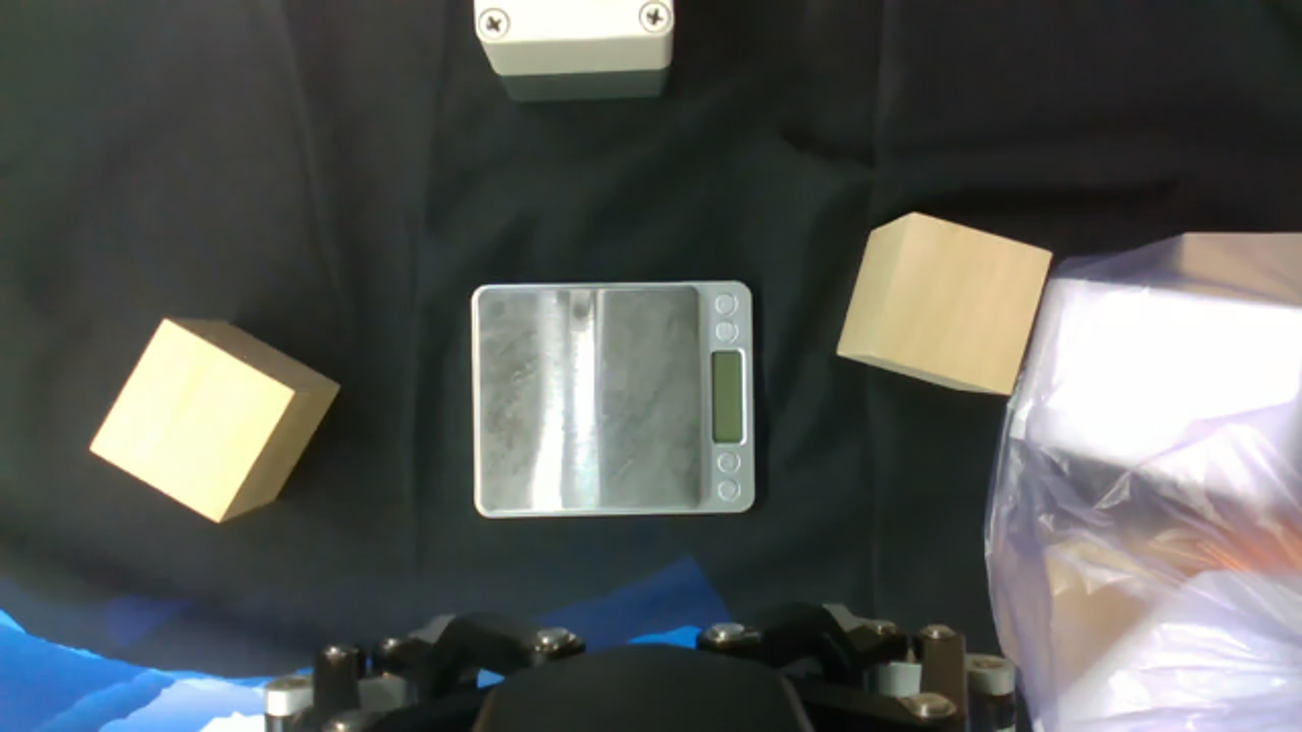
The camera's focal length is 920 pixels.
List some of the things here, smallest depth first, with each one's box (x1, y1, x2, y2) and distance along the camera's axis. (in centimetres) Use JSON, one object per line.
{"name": "clear plastic bag", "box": [987, 234, 1302, 732], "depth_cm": 32.5}
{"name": "wooden block", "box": [92, 319, 338, 523], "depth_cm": 36.2}
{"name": "wooden block", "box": [838, 214, 1052, 394], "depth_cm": 36.9}
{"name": "silver digital scale", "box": [472, 283, 757, 518], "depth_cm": 41.3}

